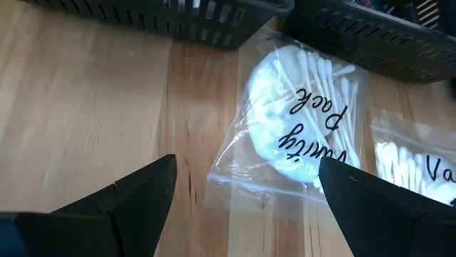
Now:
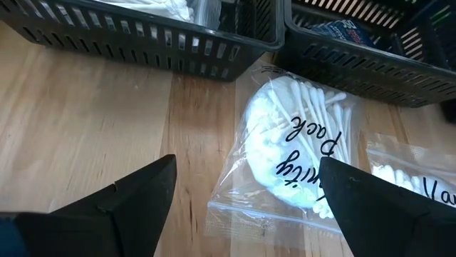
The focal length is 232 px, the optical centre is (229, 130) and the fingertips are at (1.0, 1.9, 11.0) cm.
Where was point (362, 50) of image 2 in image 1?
[377, 17]
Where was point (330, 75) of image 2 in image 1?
[340, 45]
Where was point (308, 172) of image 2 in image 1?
[312, 146]
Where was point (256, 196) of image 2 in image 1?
[257, 169]
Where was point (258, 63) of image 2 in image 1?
[264, 29]
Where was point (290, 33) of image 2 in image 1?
out of view
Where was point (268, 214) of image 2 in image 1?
[268, 188]
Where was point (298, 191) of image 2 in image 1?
[300, 165]
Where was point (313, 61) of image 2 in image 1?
[322, 29]
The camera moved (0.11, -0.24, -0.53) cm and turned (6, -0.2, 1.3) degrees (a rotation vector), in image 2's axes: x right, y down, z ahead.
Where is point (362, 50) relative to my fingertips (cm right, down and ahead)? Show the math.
Match in image 1: (377, 17)
Lens distortion: small
Corrected for the turn = (377, 17) rotated by (-6, 0.2, -1.3) degrees = (369, 42)
Parallax in y = 42 - 50 = -8 px, too small to triangulate
Depth ≈ 12.9 cm
Right of the camera = (x - centre x) * depth / focal length = (362 - 229) * 12.9 / 232 = 7.4 cm
Down from the camera = (y - centre y) * depth / focal length = (50 - 130) * 12.9 / 232 = -4.4 cm
From the fingertips = (right, down, depth) - fingertips = (7.4, -4.4, 12.9) - (1.0, 1.9, 11.0) = (6.4, -6.3, 1.9) cm
Between the fingers? no
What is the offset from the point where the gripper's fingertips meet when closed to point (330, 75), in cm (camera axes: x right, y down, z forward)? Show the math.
Match in image 1: (340, 45)
Lens distortion: small
Corrected for the turn = (340, 45) rotated by (-6, 0.2, -1.3) degrees = (336, 69)
Parallax in x = 336 - 330 = 6 px, too small to triangulate
Depth ≈ 15.7 cm
Right of the camera = (x - centre x) * depth / focal length = (330 - 229) * 15.7 / 232 = 6.8 cm
Down from the camera = (y - centre y) * depth / focal length = (75 - 130) * 15.7 / 232 = -3.7 cm
From the fingertips = (right, down, depth) - fingertips = (6.8, -3.7, 15.7) - (1.0, 1.9, 11.0) = (5.8, -5.6, 4.7) cm
Between the fingers? no
